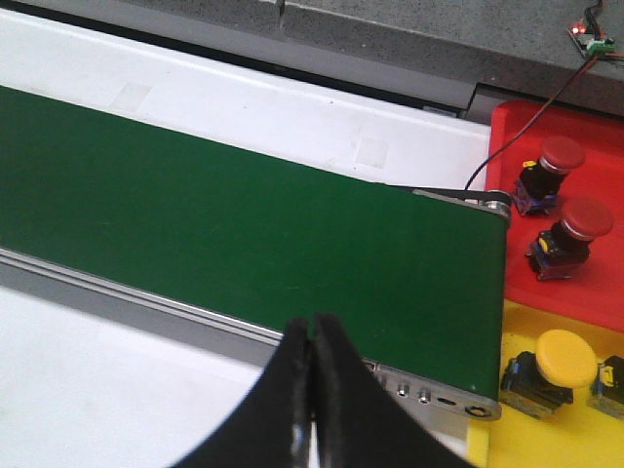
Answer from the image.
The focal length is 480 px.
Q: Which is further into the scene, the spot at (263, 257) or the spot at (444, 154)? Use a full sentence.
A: In terms of distance to the camera, between the spot at (263, 257) and the spot at (444, 154) the larger belongs to the spot at (444, 154).
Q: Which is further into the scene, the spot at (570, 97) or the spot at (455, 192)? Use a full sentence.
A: In terms of distance to the camera, between the spot at (570, 97) and the spot at (455, 192) the larger belongs to the spot at (570, 97).
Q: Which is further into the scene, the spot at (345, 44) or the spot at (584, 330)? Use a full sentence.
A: In terms of distance to the camera, between the spot at (345, 44) and the spot at (584, 330) the larger belongs to the spot at (345, 44).
